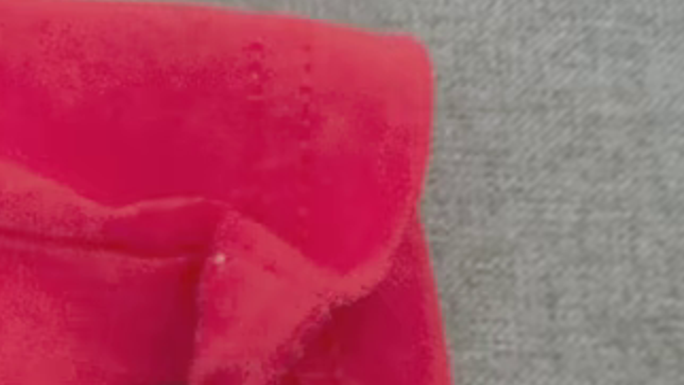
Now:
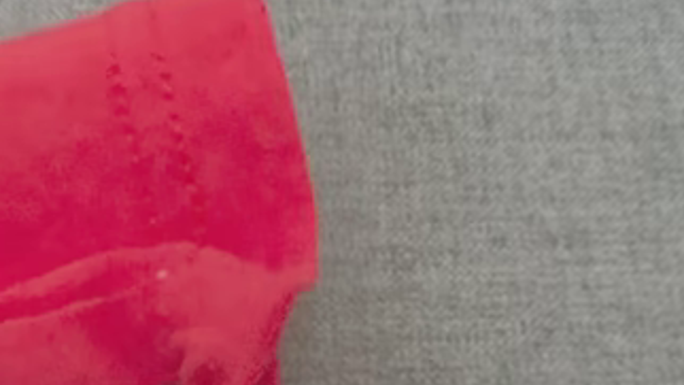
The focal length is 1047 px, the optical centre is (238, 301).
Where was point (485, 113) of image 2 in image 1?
out of view
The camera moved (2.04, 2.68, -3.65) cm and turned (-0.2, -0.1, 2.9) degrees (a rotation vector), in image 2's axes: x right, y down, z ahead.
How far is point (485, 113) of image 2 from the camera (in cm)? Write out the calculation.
Match in image 1: out of view, so can't triangulate
Estimated depth ~ 14.7 cm
